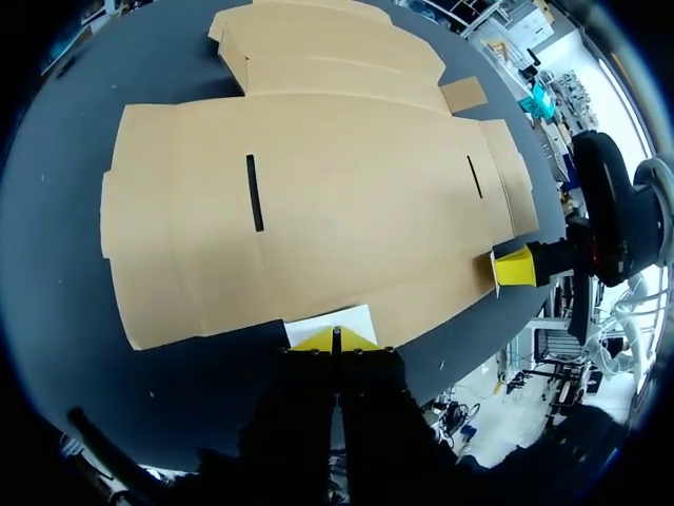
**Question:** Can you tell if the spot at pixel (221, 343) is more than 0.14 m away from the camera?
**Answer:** Nope

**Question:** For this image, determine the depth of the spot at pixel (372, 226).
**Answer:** About 0.129 m

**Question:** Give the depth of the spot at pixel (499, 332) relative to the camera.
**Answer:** About 0.162 m

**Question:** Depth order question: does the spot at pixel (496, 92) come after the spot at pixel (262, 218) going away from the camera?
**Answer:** Yep

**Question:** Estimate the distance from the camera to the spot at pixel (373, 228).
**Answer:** About 0.129 m

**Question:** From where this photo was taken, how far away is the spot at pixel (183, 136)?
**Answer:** About 0.098 m

